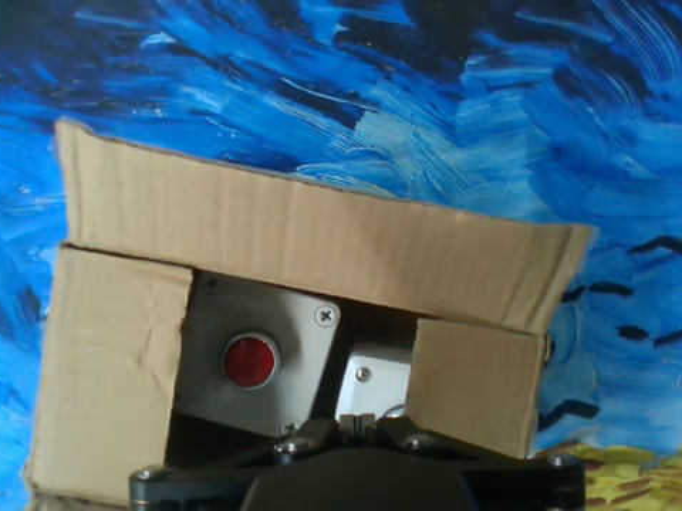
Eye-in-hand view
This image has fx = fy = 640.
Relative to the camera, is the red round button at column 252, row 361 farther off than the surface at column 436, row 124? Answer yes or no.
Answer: No
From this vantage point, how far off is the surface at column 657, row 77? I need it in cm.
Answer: Approximately 40.2 centimeters.
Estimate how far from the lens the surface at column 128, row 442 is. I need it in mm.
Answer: Roughly 275 millimeters.
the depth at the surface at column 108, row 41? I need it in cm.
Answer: The depth is 40.8 centimeters.
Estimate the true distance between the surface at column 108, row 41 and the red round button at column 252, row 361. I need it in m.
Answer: That's roughly 0.230 meters.
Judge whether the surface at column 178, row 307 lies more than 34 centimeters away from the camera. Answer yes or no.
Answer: No
